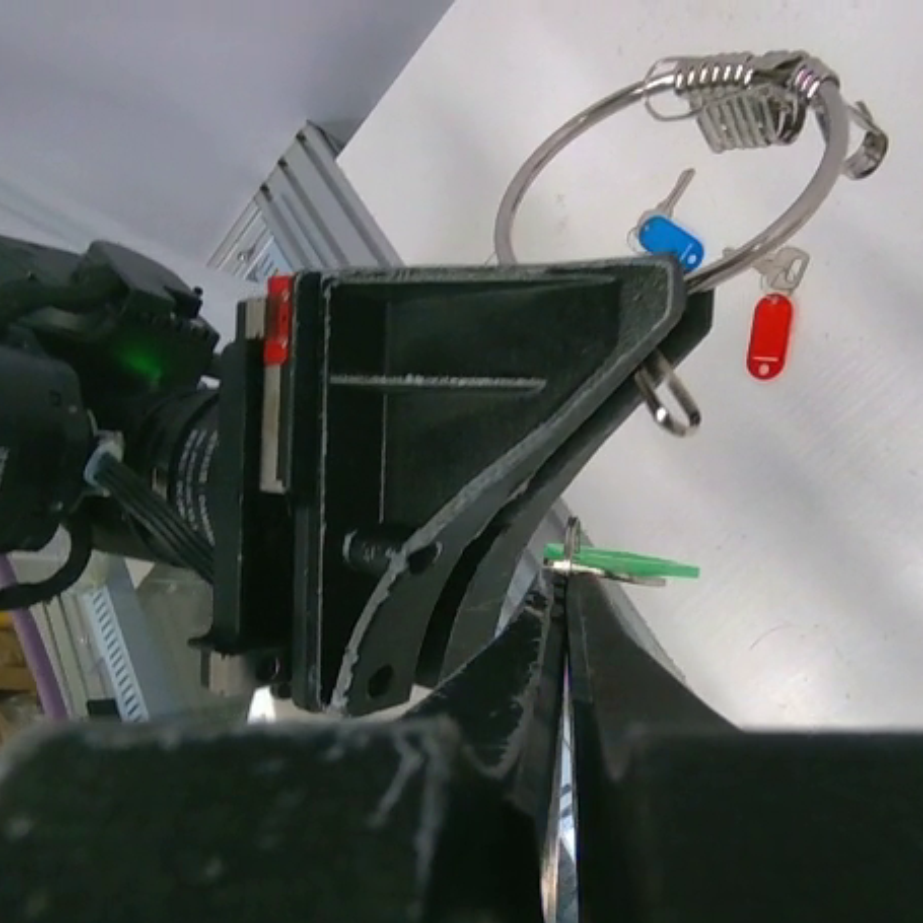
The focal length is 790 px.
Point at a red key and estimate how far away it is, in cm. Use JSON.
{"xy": [771, 319], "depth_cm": 44.3}
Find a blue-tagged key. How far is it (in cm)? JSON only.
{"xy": [660, 234], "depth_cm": 48.9}
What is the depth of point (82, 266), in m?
0.27
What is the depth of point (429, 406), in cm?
18.0
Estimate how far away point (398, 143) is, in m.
0.64
